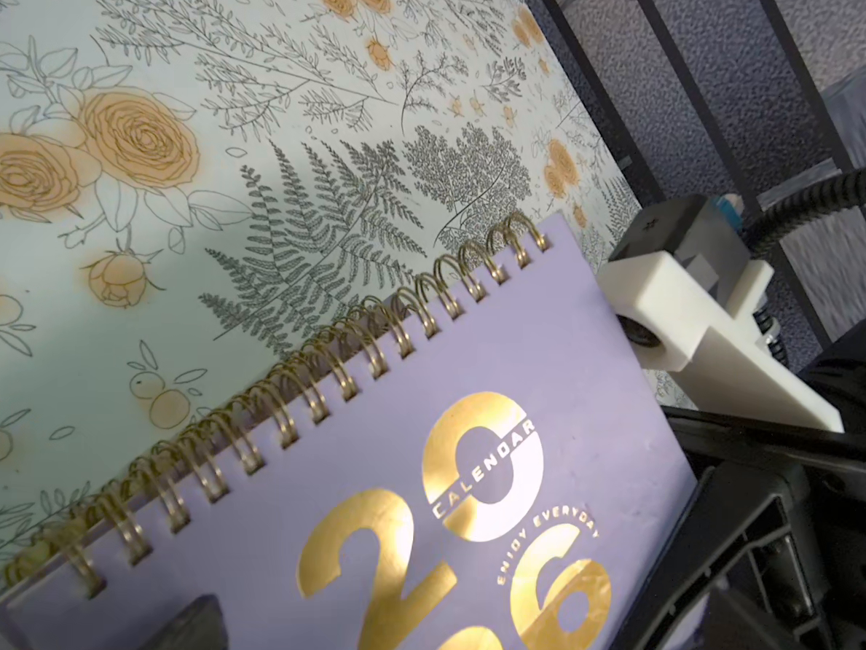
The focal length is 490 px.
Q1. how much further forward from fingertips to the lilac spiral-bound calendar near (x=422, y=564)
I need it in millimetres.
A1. Roughly 18 mm.

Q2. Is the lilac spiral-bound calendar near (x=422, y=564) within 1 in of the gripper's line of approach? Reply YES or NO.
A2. YES.

